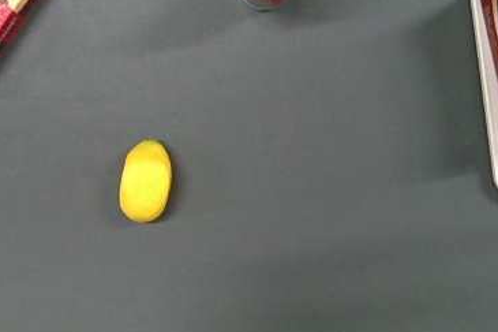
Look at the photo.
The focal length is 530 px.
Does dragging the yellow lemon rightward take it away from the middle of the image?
no
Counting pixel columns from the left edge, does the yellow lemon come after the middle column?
no
